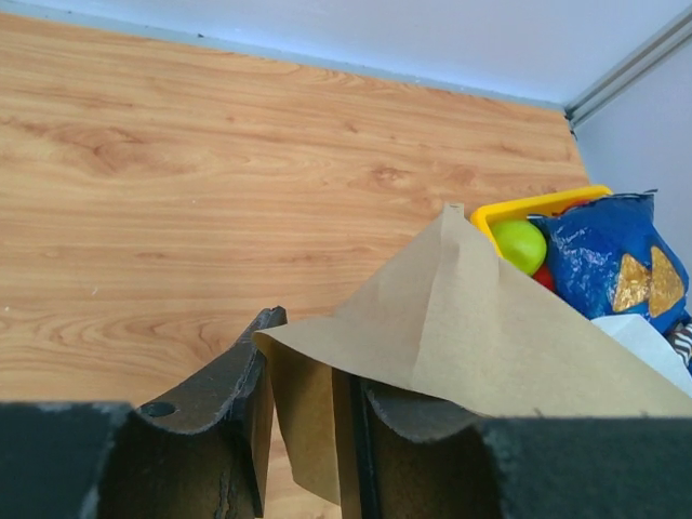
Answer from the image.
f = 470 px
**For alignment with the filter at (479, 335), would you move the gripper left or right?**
right

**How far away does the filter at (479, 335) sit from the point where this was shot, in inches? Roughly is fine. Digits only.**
4

